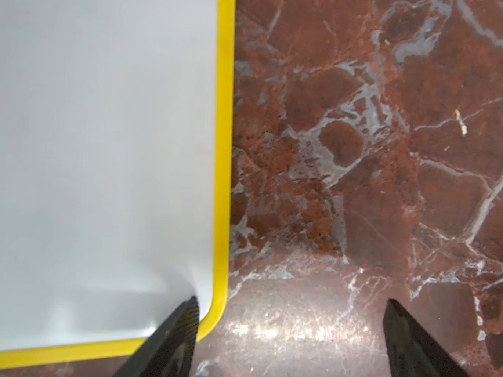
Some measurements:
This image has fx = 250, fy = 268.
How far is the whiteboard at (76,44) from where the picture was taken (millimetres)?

The range from the camera to the whiteboard at (76,44) is 77 mm.

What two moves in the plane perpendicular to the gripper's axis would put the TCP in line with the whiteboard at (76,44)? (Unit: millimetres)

Aligning the claw with the whiteboard at (76,44) in gripper coordinates takes 66 mm to the left and 87 mm up.

